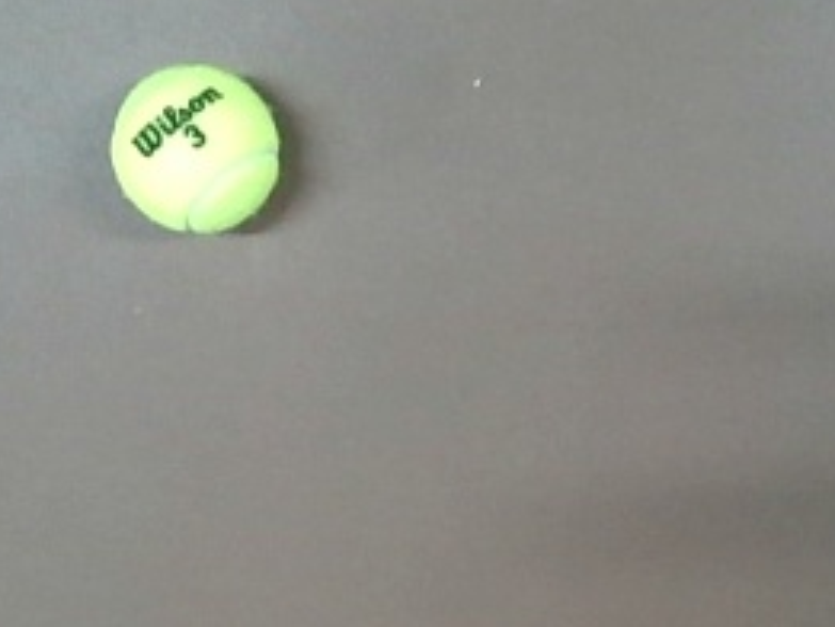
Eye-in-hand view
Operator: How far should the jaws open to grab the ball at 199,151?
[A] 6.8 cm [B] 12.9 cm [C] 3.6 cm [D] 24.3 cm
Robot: A
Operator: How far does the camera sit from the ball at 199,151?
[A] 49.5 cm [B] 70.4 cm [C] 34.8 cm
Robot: A
